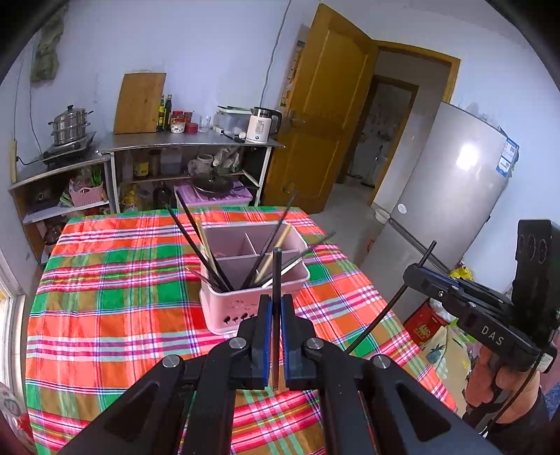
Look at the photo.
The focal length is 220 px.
[request] I need to know if the spot at pixel x=238, y=304 is closer than 20 inches to the camera. Answer yes or no.
[reply] Yes.
[request] Give me the range from the camera to the spot at pixel x=401, y=313. Use inches. Use a full sentence.
[reply] Along the camera's viewing axis, the spot at pixel x=401, y=313 is 45.8 inches out.
[request] How far is the spot at pixel x=259, y=179 located from the spot at pixel x=163, y=299, in inches? Use a full sentence.
[reply] The estimated distance from the spot at pixel x=163, y=299 to the spot at pixel x=259, y=179 is 53.1 inches.
